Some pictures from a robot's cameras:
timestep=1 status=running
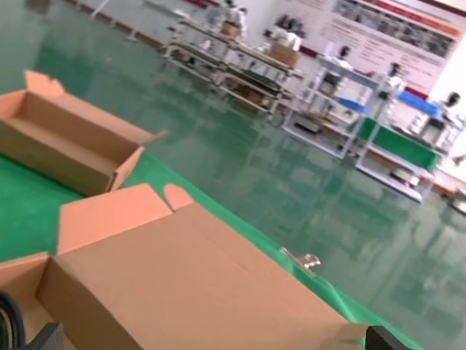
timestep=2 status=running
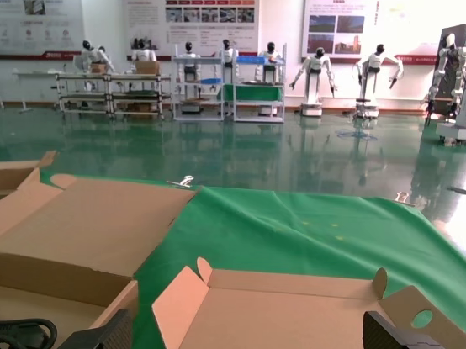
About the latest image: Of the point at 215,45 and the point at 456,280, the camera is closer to the point at 456,280.
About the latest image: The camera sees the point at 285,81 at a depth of 5.50 m.
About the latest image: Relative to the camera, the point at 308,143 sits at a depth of 4.13 m.
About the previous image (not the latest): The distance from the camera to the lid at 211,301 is 0.44 m.
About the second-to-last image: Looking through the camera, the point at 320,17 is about 5.80 m away.
